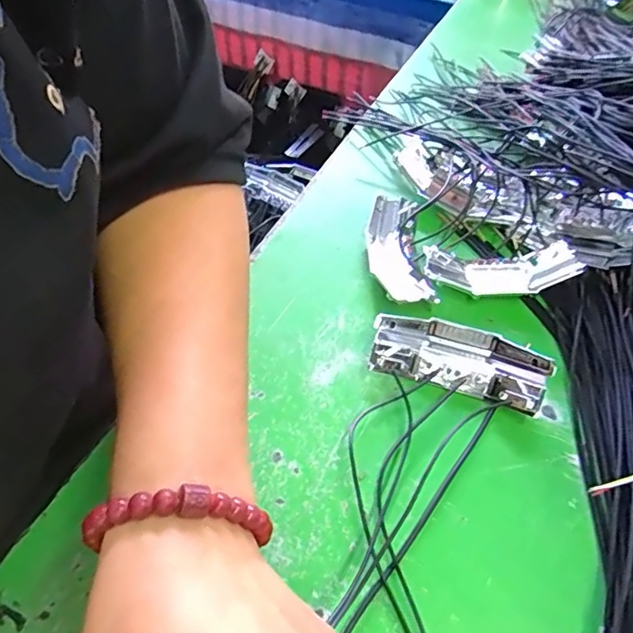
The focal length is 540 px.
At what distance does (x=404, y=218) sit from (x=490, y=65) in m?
0.260

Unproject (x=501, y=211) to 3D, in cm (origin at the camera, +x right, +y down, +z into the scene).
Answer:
(13.5, -7.7, 39.6)

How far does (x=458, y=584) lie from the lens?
0.251 m

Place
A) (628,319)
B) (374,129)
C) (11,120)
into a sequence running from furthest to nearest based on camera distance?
1. (374,129)
2. (628,319)
3. (11,120)

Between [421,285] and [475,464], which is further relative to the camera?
[421,285]

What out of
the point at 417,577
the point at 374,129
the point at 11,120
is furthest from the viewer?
the point at 374,129

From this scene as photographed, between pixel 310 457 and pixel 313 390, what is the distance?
0.041 metres

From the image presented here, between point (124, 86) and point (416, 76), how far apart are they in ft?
1.314

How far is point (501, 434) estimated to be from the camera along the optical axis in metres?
0.299

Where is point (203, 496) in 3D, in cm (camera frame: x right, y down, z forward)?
(-3.6, 5.8, 17.4)

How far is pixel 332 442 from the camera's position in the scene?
29.4 cm

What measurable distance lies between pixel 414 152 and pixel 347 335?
0.543ft

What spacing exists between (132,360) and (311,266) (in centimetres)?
18.7

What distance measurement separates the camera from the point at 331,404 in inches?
12.13

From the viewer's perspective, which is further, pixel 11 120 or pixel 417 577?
pixel 417 577

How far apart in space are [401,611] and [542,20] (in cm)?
65.9

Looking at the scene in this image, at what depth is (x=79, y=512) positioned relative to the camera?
0.267 m

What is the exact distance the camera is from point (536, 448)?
0.296m

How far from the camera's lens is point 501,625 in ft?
0.796

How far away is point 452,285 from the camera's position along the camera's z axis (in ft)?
1.160

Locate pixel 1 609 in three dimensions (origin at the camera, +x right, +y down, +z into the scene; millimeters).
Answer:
(-139, 129, 239)

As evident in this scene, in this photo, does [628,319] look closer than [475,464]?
No

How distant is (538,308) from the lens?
0.354 metres
